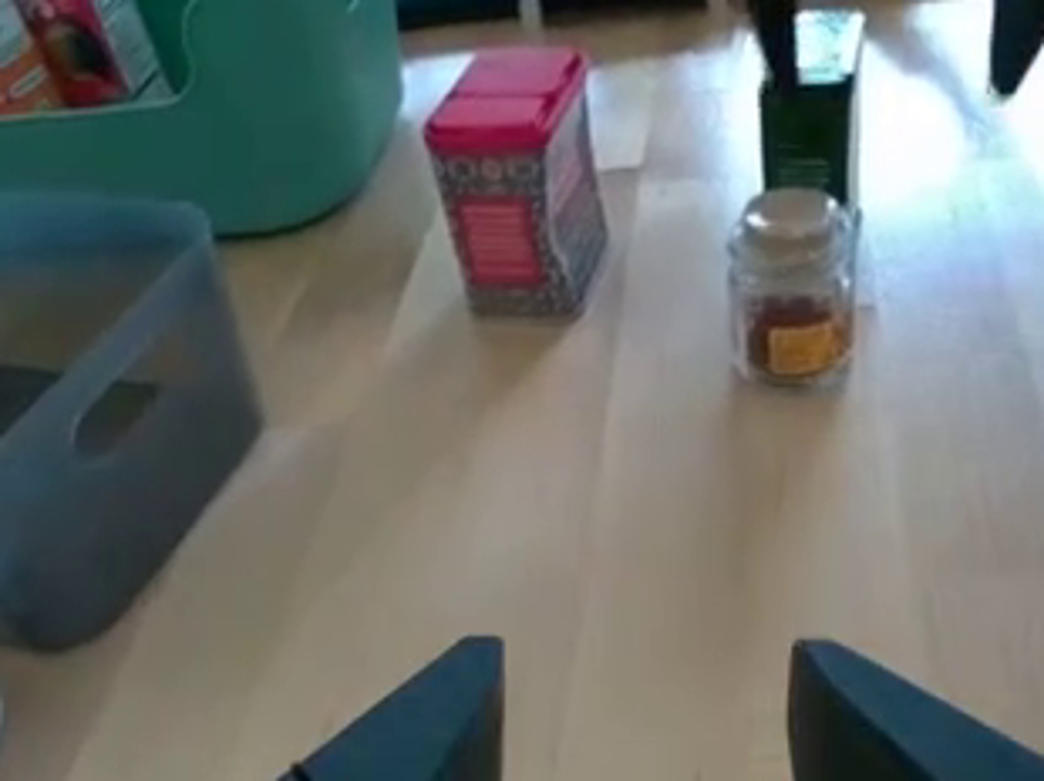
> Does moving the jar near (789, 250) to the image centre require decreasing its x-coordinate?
Yes.
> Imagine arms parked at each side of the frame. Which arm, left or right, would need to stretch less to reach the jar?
Right.
